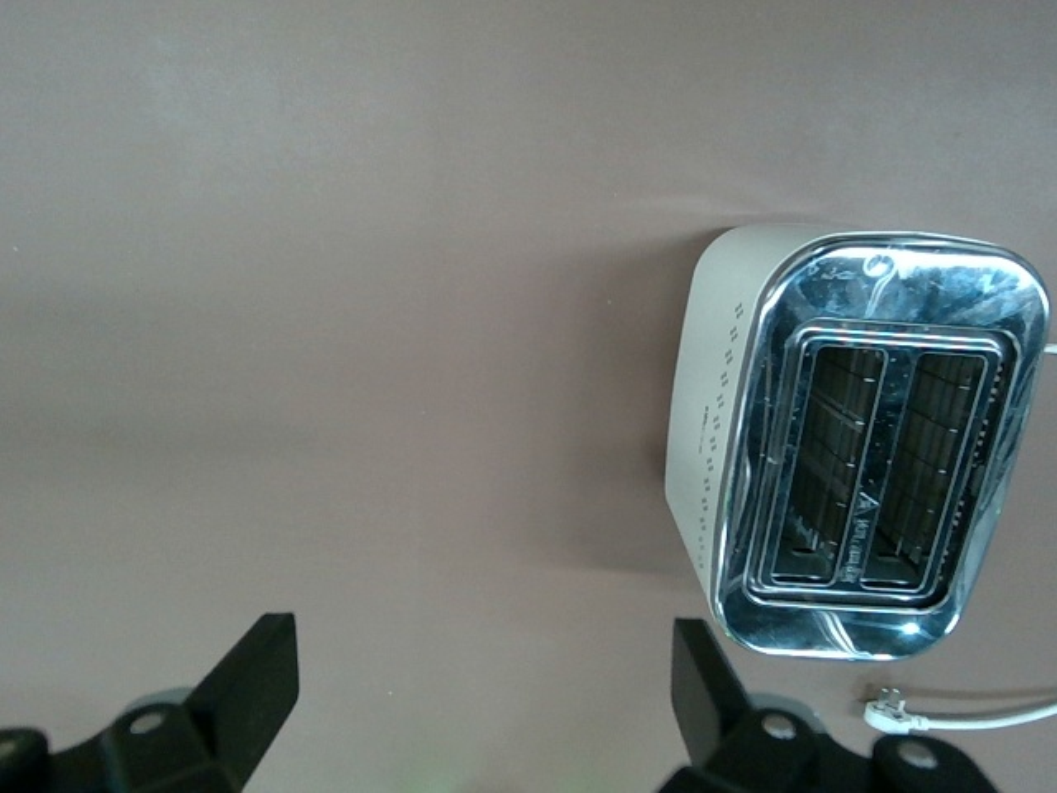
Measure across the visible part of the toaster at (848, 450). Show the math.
Real size: about 24.0 cm
Edges: (823, 656), (876, 233)
Size in pixels = sqrt((876 - 823)^2 + (656 - 233)^2) = 426 px
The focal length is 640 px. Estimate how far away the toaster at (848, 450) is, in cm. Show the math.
Depth = focal length * real size / size in pixels = 640 * 24.0 / 426 = 36.1 cm
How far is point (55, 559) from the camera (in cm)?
57.1
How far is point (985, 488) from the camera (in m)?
0.346
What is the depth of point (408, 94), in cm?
45.5
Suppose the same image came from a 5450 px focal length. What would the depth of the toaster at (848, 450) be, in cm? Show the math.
Depth = focal length * real size / size in pixels = 5450 * 24.0 / 426 = 307.0 cm
